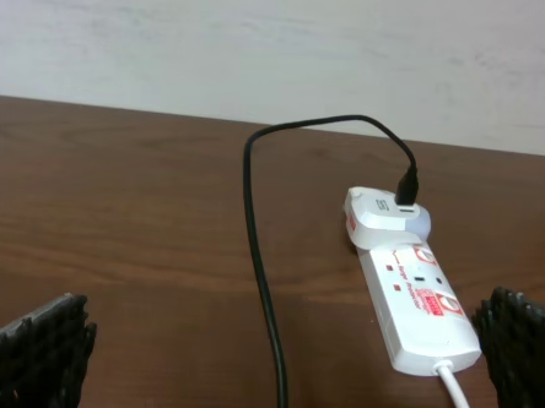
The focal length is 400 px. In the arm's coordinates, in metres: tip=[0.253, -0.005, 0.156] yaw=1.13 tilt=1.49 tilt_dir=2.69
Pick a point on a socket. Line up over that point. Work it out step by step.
Socket: pixel (415, 297)
Where the gripper would land: below the picture
Gap right in the picture ~ 0.119 m
Gap up in the picture ~ 0.155 m
Picture right, in the arm's axes = (cos(yaw), sin(yaw)) = (cos(1.13), sin(1.13)) = (0.427, 0.904)
Picture up, in the arm's axes = (-sin(yaw), cos(yaw)) = (-0.904, 0.427)
Move = gap right * picture right + gap up * picture up = 0.119 * (0.427, 0.904) + 0.155 * (-0.904, 0.427) = (-0.089, 0.174) m
Target = tip + move = (0.253, -0.005) + (-0.089, 0.174) = (0.164, 0.169) m
Length of the move = sqrt((-0.089)**2 + 0.174**2) = 0.195 m
Already lined up (within 0.02 m)? 0.195 >= 0.02, so no
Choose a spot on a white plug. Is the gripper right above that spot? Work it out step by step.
White plug: pixel (384, 212)
Where the gripper would land: below the picture
Gap right in the picture ~ 0.105 m
Gap up in the picture ~ 0.222 m
Picture right, in the arm's axes = (cos(yaw), sin(yaw)) = (cos(1.13), sin(1.13)) = (0.427, 0.904)
Picture up, in the arm's axes = (-sin(yaw), cos(yaw)) = (-0.904, 0.427)
Move = gap right * picture right + gap up * picture up = 0.105 * (0.427, 0.904) + 0.222 * (-0.904, 0.427) = (-0.156, 0.190) m
Target = tip + move = (0.253, -0.005) + (-0.156, 0.190) = (0.097, 0.185) m
Length of the move = sqrt((-0.156)**2 + 0.190**2) = 0.246 m
Lined up (within 0.02 m)? 0.246 >= 0.02, so no
